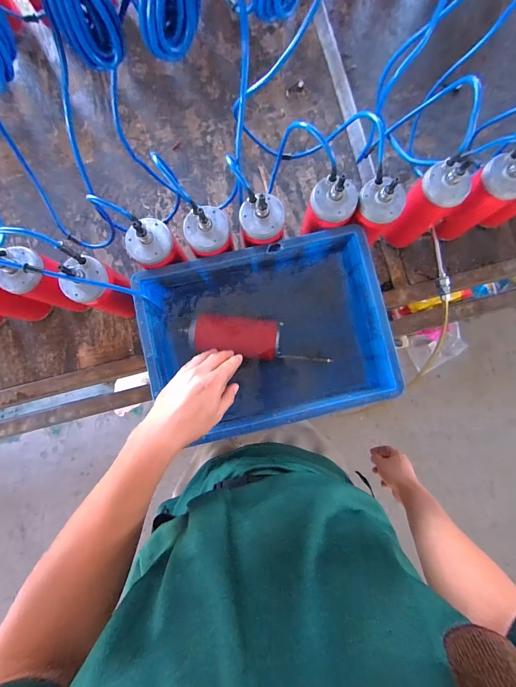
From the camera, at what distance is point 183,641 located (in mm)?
188

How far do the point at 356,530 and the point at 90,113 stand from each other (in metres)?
0.901

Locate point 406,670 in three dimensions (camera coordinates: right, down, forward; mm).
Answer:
(86, 189, 164)

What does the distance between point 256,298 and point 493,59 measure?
778 mm

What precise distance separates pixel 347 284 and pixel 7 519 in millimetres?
1764

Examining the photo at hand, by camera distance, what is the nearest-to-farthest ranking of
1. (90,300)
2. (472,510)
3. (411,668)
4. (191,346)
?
1. (411,668)
2. (90,300)
3. (191,346)
4. (472,510)

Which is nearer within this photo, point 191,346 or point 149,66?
point 191,346

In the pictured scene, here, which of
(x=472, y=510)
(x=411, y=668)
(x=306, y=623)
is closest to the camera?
(x=411, y=668)

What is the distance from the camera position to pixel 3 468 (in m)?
1.277

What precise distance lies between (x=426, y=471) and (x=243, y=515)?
1.318 meters

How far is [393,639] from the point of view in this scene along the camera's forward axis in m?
0.179

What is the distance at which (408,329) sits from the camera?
602 mm

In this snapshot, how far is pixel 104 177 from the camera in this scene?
62.3 cm

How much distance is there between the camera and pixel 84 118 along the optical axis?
61.7 centimetres

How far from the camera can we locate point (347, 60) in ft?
2.095

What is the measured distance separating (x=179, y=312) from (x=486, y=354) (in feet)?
4.722

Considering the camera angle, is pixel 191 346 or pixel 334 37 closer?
pixel 191 346

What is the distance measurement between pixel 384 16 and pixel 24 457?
1.948m

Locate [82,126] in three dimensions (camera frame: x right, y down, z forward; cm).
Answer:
(-38.0, -47.0, 61.6)

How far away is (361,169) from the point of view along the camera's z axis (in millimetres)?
619

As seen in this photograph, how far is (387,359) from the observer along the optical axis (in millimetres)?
466

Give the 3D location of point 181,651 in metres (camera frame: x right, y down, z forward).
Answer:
(-0.049, 0.198, 0.183)

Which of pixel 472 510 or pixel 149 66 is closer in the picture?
pixel 149 66
